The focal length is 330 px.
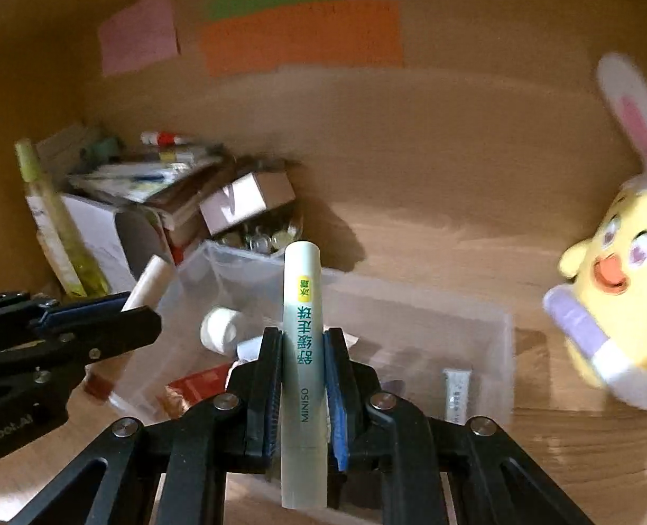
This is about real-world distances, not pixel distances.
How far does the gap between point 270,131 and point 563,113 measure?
0.948 ft

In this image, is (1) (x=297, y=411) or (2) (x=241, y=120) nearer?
(1) (x=297, y=411)

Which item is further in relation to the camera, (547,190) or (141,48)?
(141,48)

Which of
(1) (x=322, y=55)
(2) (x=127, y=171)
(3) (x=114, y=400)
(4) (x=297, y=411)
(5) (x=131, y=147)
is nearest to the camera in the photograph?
(4) (x=297, y=411)

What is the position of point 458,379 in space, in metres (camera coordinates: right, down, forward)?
(0.106, 0.091, 0.229)

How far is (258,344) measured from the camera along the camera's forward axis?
25.6 cm

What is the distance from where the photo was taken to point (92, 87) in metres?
0.335

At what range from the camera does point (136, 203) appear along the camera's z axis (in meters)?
0.262

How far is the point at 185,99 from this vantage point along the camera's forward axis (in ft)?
1.047

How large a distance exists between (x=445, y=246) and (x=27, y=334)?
14.00 inches

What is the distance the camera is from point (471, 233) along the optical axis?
1.022 feet

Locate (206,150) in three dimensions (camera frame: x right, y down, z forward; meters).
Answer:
(-0.126, -0.122, 0.326)

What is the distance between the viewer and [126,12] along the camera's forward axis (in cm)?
25.8

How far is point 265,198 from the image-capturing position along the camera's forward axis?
29.0 cm

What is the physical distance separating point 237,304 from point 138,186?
0.151 meters

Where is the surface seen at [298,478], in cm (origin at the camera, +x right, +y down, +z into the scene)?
(-0.7, 7.2, 9.2)

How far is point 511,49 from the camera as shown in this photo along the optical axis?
19.5 cm

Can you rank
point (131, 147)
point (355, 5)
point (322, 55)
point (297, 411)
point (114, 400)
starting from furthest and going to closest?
point (131, 147), point (322, 55), point (355, 5), point (114, 400), point (297, 411)

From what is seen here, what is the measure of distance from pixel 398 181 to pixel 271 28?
19.4 cm

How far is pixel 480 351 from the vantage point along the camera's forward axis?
23.0 centimetres

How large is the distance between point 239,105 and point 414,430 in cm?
33.3

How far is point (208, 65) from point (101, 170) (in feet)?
0.555

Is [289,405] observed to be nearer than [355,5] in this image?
Yes
